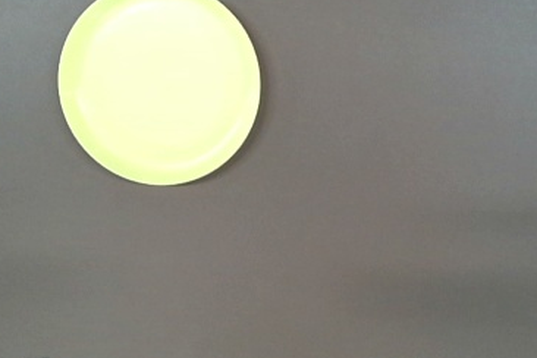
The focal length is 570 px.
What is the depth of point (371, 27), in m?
0.521
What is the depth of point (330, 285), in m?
0.564
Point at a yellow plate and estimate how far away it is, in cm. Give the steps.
Location: (160, 69)
Edge pixels: (59, 82), (260, 82)
Apparent size = 260 − 59 = 201 px
True size ≈ 18.5 cm
Distance = focal length × true size ÷ apparent size = 570 × 18.5 ÷ 201 = 52.5 cm
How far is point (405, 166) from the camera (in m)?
0.542
